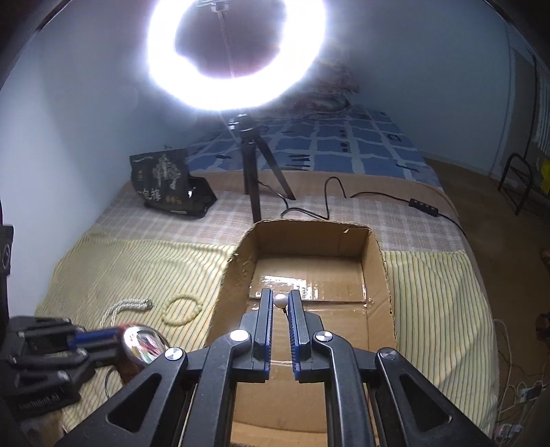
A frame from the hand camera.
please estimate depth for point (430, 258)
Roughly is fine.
28 centimetres

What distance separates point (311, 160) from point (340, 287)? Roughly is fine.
44 centimetres

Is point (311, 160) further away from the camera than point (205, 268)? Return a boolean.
true

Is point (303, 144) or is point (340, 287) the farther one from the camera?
point (303, 144)

